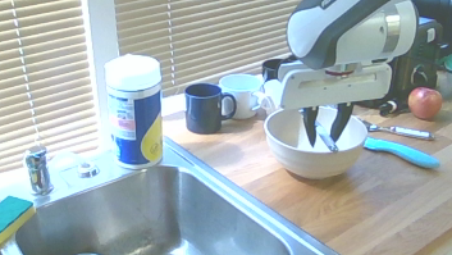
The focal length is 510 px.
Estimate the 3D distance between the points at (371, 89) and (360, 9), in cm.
32.8
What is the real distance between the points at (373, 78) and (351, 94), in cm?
4.4
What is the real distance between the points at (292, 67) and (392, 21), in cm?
19.2
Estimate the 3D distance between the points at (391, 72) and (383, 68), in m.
0.021
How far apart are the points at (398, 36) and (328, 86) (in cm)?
18.6
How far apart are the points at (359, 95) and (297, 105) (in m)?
0.109
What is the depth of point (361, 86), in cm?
86.2
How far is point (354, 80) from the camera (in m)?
0.856
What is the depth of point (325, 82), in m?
0.851
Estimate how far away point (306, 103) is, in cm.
86.3
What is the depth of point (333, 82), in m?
0.853
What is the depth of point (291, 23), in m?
0.703
